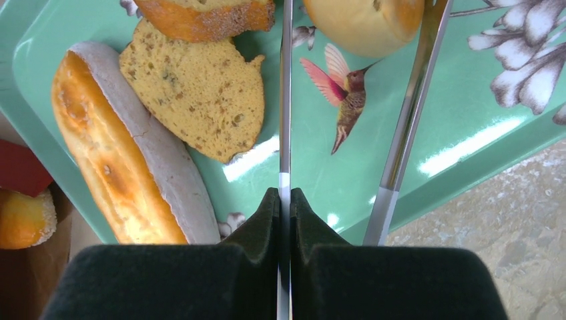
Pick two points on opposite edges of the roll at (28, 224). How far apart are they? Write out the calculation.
Actual size ≈ 4.3 cm
Opposite edges: (27, 195), (29, 246)
Size in the image = √((29 − 27)² + (246 − 195)²) = 51 px
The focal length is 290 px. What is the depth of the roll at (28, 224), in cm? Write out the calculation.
Distance = focal length × actual size / size in the image = 290 × 4.3 / 51 = 24.5 cm
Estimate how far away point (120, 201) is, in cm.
19.9
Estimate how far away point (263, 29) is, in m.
0.170
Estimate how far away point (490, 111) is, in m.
0.175
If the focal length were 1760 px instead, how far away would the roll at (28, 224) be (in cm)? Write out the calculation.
Distance = focal length × actual size / size in the image = 1760 × 4.3 / 51 = 148.4 cm
